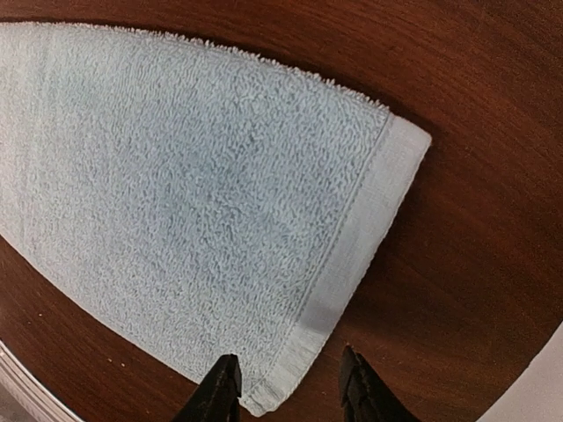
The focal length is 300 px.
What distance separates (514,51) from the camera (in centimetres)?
8.6

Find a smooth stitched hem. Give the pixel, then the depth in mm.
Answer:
(356, 255), 112 mm

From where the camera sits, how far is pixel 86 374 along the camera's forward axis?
17.1 centimetres

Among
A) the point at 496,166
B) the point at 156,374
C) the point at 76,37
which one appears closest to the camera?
the point at 496,166

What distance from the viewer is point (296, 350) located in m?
0.126

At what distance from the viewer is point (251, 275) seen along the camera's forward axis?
0.123 metres

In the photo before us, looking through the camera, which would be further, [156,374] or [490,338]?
[156,374]

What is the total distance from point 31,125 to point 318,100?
17.5 centimetres

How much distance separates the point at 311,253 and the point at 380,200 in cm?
3.3

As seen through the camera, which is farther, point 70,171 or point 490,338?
point 70,171

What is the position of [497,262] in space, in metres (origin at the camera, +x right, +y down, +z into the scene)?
(0.091, 0.023, 0.104)

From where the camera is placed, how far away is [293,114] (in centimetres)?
10.8

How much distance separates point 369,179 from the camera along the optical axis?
0.347ft

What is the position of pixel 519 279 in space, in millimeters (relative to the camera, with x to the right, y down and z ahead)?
(105, 32, 103)

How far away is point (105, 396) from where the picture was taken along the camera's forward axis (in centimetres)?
17.2

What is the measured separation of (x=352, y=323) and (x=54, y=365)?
256 mm

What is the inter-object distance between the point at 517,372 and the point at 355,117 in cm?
15.9

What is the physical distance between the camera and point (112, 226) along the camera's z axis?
13.3 centimetres
